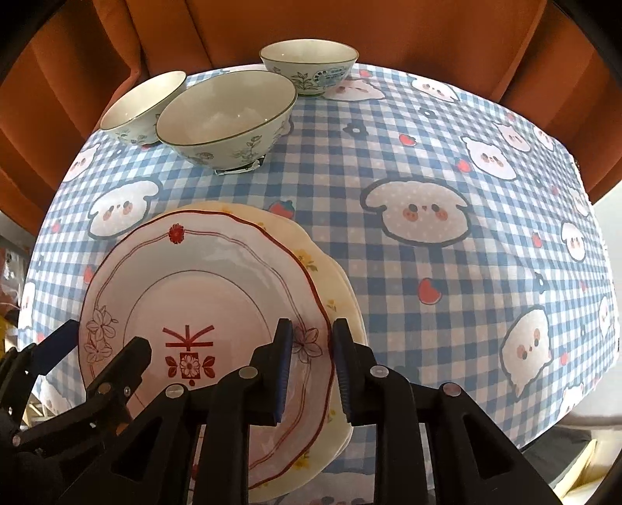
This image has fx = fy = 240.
Q1. Pixel column 390, row 453 vs pixel column 214, row 326: is the first one farther from the camera? Answer yes or no.
A1. no

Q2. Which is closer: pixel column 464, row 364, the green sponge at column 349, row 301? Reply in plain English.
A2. I can't answer that: there isn't a green sponge in the photo.

Q3. Find the real distance, not the image one, between pixel column 261, row 469 and pixel column 267, row 272. Reply in plain English.
A3. I'd say 0.111 metres.

Q4. At which pixel can you see the yellow-flowered plate, and how far away, in m?
A4. column 334, row 295, 0.132 metres

